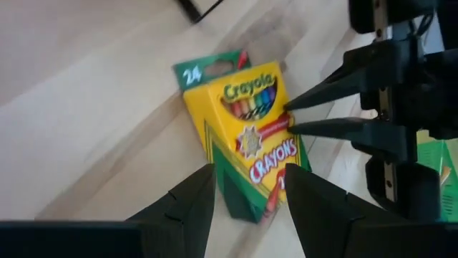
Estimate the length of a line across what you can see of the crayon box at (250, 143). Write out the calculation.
Actual span ≈ 9.6 cm
Edges: (229, 74), (271, 212)
Span in the image = √((271 − 229)² + (212 − 74)²) = 144 px
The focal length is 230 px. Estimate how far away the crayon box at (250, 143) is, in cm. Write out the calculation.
Depth = focal length × actual span / span in the image = 230 × 9.6 / 144 = 15.3 cm
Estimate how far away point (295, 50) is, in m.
0.233
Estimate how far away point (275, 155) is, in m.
0.168
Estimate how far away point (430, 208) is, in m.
0.170
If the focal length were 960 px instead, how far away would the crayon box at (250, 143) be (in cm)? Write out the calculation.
Depth = focal length × actual span / span in the image = 960 × 9.6 / 144 = 64.0 cm
